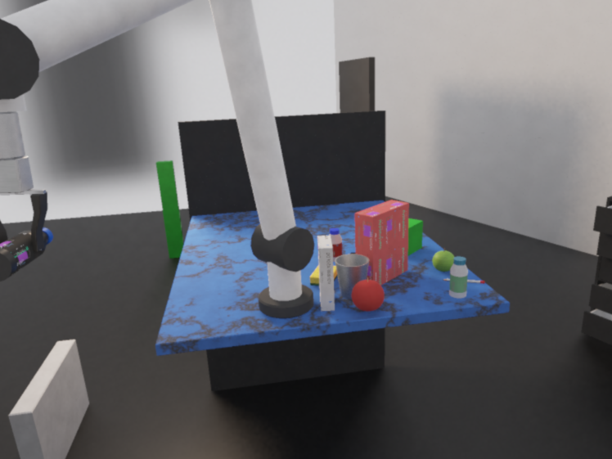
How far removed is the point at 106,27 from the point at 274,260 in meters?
0.595

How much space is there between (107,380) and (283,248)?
1.841 m

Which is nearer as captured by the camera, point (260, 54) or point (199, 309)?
point (260, 54)

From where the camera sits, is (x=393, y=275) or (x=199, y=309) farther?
(x=393, y=275)

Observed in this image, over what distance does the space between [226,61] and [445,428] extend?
1.763 m

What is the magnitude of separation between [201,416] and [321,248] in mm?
1415

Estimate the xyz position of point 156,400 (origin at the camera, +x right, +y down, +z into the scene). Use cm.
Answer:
(-71.6, 82.1, 231.1)

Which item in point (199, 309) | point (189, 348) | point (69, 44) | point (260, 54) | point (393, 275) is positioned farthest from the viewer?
point (393, 275)

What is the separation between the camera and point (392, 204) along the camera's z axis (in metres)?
1.342

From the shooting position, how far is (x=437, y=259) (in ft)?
4.486

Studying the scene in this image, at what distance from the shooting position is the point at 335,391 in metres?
2.305

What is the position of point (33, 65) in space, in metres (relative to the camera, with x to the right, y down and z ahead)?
(-0.385, -0.233, 0.681)

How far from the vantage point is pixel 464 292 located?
122.2cm

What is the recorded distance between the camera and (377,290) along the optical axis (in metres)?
1.152

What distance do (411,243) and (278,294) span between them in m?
0.539

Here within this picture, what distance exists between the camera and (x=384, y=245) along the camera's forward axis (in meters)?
1.298

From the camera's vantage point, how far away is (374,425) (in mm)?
2068

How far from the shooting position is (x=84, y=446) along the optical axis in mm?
2045

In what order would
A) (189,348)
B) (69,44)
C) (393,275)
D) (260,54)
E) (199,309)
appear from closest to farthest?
(69,44), (260,54), (189,348), (199,309), (393,275)

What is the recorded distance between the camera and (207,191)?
205.9 cm

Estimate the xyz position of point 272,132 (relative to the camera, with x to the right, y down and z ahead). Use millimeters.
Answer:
(-72, -210, 1038)

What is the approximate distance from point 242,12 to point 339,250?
30.84 inches
